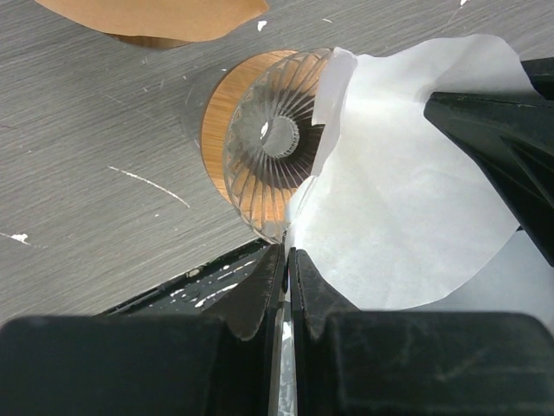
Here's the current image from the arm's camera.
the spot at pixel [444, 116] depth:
0.132 m
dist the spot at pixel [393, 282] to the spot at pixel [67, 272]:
0.312 m
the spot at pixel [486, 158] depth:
0.132 m
